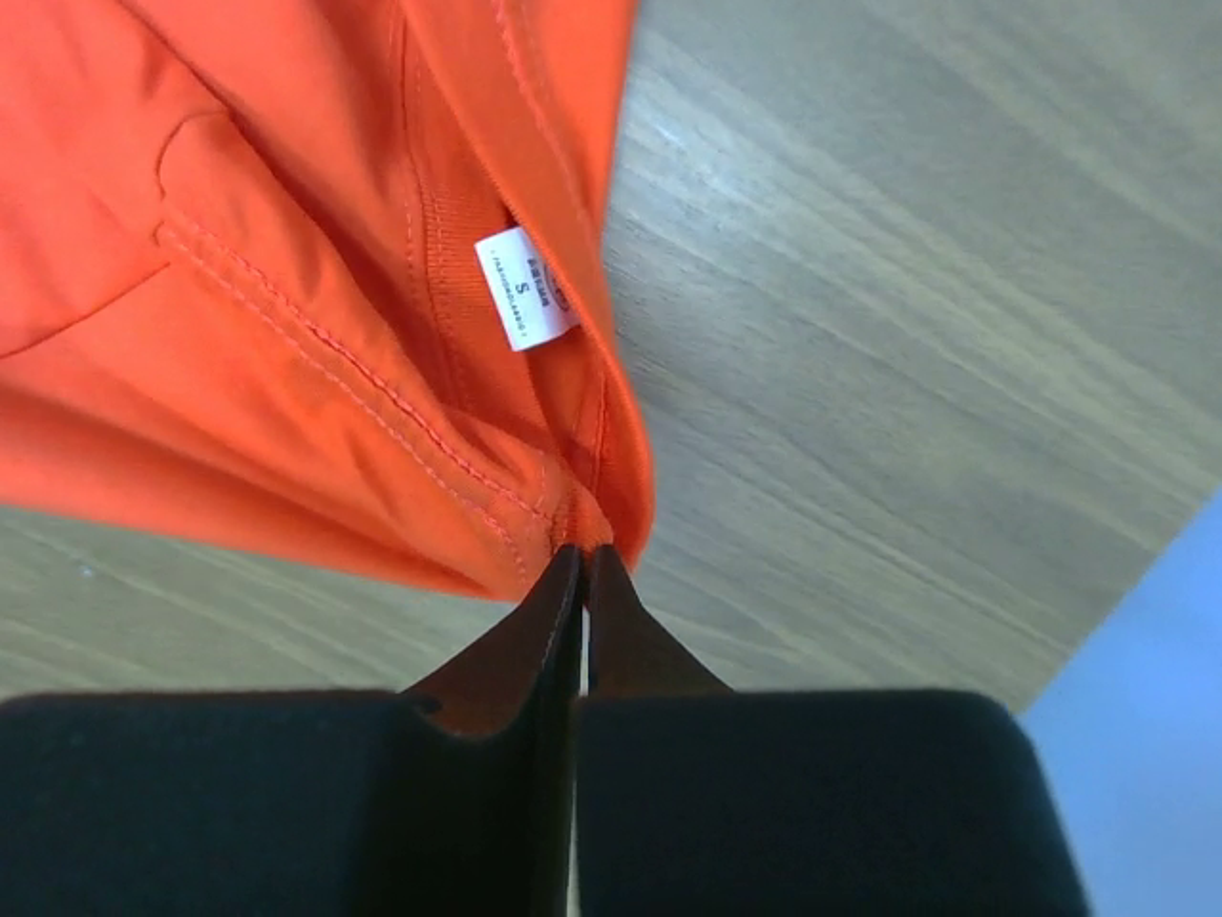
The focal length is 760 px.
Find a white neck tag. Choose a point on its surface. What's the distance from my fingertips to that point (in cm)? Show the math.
Where the fingertips would meet: pixel (588, 562), depth ≈ 14.9 cm
White neck tag: pixel (522, 291), depth ≈ 17.2 cm
Forward = object depth − fingertip depth = 17.2 − 14.9 = 2.3 cm
Right of the fingertips ≈ -1.6 cm
Down from the fingertips ≈ -5.9 cm
Total distance = √(forward² + right² + down²) = √(2.3² + (-1.6)² + (-5.9)²) = 6.5 cm
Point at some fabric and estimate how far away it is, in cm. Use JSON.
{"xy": [380, 287], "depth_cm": 18.0}
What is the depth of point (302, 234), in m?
0.17
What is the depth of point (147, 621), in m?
0.22
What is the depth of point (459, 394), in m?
0.19
